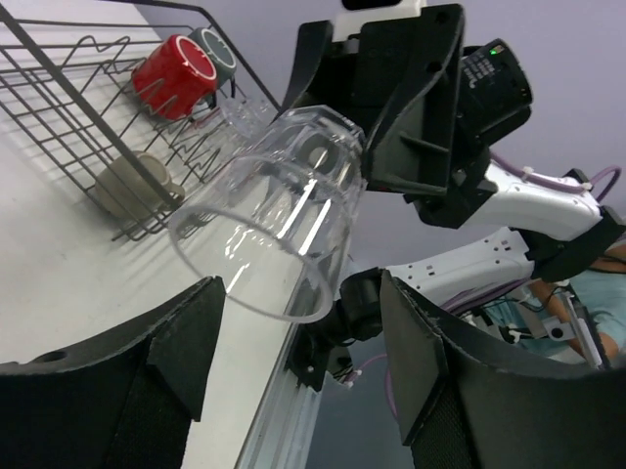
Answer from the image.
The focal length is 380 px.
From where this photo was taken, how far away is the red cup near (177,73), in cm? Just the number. 50.5
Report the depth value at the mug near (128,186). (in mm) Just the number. 384
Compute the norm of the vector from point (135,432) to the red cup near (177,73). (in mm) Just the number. 518
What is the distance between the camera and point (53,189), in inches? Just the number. 14.9
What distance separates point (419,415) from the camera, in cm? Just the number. 9.8
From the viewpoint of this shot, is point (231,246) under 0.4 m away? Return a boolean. true
